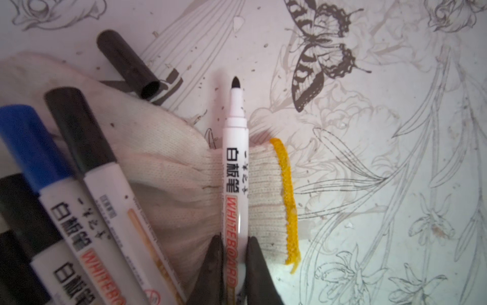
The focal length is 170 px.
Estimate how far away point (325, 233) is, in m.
0.112
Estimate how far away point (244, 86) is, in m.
0.110
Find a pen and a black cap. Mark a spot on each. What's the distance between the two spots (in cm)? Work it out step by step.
Pen: at (236, 130), depth ≈ 8.2 cm
Black cap: at (88, 146), depth ≈ 7.1 cm
Offset across the image ≈ 6.2 cm
Depth offset = 8.2 - 7.1 = 1.1 cm
Total distance = √(offset across the image² + depth offset²) = √(6.2² + 1.1²) = 6.3 cm
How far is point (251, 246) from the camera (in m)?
0.081
